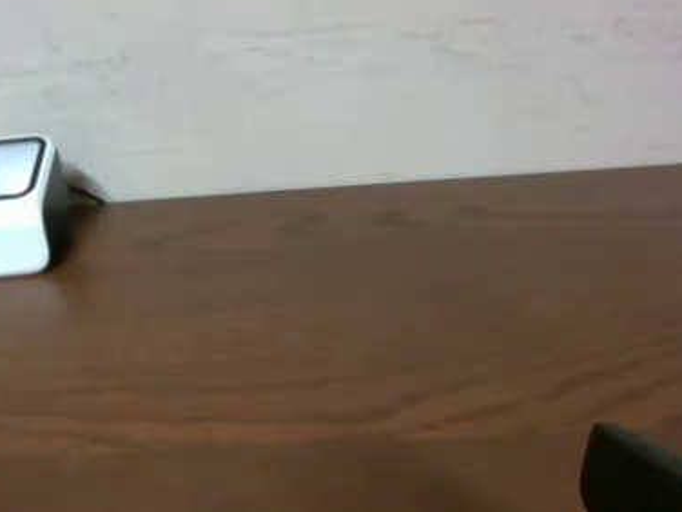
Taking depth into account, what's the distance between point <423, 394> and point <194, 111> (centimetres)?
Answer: 35.4 cm.
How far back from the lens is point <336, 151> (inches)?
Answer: 23.4 in.
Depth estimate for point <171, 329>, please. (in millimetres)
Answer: 409 mm.
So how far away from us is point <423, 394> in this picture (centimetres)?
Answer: 35.5 cm.
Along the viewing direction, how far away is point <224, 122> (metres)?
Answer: 0.566 m.
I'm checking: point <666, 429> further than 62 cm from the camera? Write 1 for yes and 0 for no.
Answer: 0
